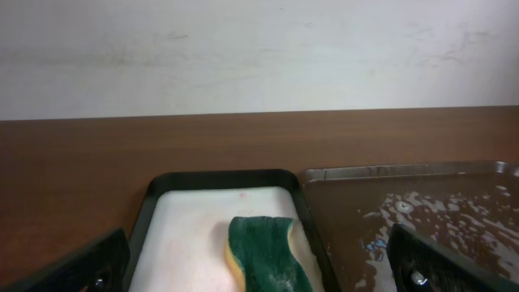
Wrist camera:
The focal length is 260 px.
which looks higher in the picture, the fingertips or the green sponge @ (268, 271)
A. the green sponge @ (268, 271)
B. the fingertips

B

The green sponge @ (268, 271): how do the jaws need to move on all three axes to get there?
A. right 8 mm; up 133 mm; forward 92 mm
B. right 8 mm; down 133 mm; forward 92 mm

B

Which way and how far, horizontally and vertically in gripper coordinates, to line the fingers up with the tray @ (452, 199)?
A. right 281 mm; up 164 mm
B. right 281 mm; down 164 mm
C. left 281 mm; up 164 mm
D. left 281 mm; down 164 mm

B

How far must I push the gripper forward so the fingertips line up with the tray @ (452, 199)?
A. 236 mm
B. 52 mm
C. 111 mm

A

